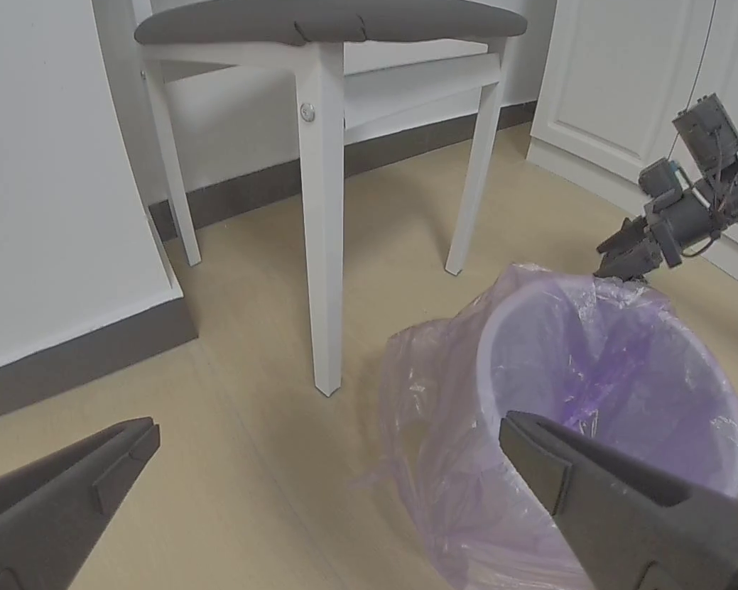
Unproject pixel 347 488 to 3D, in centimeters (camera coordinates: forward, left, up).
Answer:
(40.4, 2.0, -22.3)

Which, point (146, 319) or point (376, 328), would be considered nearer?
point (146, 319)

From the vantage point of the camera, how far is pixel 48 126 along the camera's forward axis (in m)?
0.248

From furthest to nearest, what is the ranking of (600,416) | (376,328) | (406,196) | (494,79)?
(406,196) > (376,328) > (494,79) > (600,416)

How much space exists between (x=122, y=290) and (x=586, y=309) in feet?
1.692

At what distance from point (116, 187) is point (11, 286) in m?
0.176

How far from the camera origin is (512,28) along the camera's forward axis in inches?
13.51

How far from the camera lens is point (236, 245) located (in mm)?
695

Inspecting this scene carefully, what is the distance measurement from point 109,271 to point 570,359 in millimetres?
504

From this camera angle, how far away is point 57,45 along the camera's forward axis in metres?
0.210

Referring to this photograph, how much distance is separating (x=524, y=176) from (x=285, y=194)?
683 millimetres

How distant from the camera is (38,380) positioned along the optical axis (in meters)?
0.382

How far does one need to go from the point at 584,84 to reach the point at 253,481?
3.713 feet

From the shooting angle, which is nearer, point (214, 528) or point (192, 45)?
point (192, 45)

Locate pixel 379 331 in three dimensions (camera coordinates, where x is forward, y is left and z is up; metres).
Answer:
(0.577, -0.017, -0.056)

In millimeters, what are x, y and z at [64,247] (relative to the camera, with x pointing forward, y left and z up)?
(325, 339, 44)

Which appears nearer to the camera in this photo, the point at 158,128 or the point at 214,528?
the point at 214,528

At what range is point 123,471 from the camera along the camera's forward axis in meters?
0.074

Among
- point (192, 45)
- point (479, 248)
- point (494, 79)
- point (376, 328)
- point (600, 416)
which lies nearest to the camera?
point (192, 45)

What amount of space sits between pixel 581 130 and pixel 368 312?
2.698 ft

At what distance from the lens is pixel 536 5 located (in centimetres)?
99.3

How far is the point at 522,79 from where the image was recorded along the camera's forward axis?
1.171 meters

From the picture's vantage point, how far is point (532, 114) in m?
1.348
